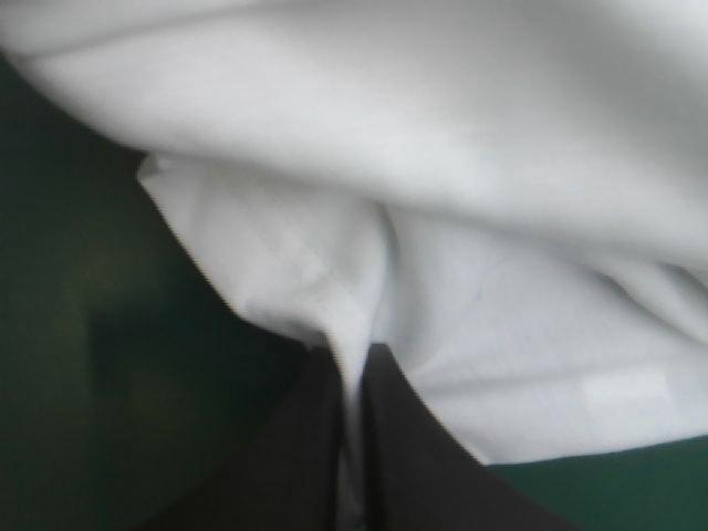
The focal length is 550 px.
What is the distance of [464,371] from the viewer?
4.86 inches

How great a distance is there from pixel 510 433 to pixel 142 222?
9.2cm

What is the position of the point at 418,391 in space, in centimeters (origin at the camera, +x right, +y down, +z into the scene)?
(1.5, 3.4, 12.1)

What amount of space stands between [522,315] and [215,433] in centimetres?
7.4

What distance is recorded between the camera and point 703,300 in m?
0.124

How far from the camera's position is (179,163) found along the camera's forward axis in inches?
4.47

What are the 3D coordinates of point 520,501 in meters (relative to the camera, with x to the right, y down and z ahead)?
(0.020, 0.030, 0.064)

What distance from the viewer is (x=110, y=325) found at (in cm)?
11.5

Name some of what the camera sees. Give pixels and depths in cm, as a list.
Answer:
- T-shirt [444, 222]: 11.8 cm

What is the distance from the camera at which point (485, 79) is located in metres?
0.111

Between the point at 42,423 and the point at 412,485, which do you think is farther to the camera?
the point at 42,423

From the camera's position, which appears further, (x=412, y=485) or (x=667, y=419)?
(x=667, y=419)

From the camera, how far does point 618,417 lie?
0.125 metres

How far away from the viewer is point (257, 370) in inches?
4.69

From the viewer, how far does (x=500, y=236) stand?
121 millimetres

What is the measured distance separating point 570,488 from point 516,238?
0.195 ft

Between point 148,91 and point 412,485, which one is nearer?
point 412,485

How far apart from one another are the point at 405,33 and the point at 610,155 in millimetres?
49
